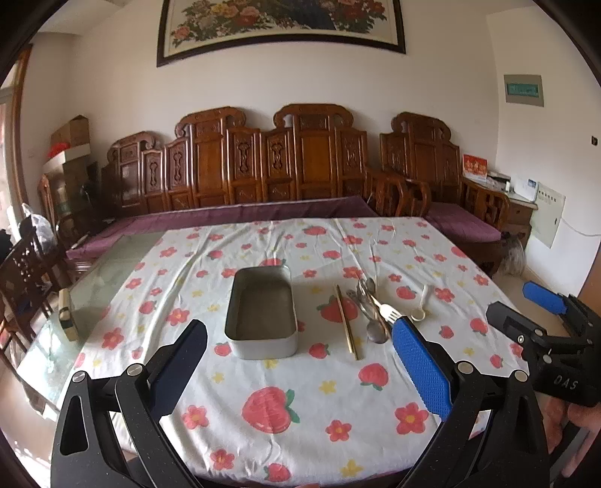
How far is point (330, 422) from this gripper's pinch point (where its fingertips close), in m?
0.24

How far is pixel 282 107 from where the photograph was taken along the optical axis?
129.0 cm

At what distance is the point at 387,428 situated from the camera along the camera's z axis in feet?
0.79

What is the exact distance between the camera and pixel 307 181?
56.42 inches

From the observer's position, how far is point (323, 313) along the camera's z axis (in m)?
0.46

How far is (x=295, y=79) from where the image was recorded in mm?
1201

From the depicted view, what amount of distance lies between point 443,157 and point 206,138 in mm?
1703

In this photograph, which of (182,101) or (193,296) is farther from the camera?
(182,101)

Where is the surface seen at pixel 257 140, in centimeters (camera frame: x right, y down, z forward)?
(-27.8, -74.0, 134.0)

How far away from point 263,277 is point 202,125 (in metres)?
1.32

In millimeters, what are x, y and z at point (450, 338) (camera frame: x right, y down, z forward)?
(298, 165, 366)

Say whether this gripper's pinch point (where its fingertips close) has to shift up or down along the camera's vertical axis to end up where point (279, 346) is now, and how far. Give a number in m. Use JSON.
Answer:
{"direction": "down", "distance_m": 0.109}

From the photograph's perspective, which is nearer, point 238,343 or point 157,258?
point 238,343

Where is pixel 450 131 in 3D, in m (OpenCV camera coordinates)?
(1.142, -0.949, 1.298)

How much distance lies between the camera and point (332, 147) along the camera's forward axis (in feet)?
4.48

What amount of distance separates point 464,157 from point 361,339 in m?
1.80

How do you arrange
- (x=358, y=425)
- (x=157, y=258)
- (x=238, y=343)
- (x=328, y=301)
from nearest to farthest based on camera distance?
(x=358, y=425), (x=238, y=343), (x=328, y=301), (x=157, y=258)

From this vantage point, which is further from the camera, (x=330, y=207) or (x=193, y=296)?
(x=330, y=207)

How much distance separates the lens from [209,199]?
144.1 centimetres

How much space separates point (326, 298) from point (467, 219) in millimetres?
1196

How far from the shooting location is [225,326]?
0.36m

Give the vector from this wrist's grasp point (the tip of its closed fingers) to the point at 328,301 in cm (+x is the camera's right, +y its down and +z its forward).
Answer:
(6.1, 6.3, 35.7)

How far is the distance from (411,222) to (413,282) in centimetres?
41.3

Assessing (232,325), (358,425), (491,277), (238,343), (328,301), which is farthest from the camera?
(491,277)

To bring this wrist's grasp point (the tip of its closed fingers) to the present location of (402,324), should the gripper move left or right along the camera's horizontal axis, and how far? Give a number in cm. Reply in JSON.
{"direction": "right", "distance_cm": 5.1}

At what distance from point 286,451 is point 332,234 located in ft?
2.12

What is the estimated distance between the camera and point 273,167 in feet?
4.59
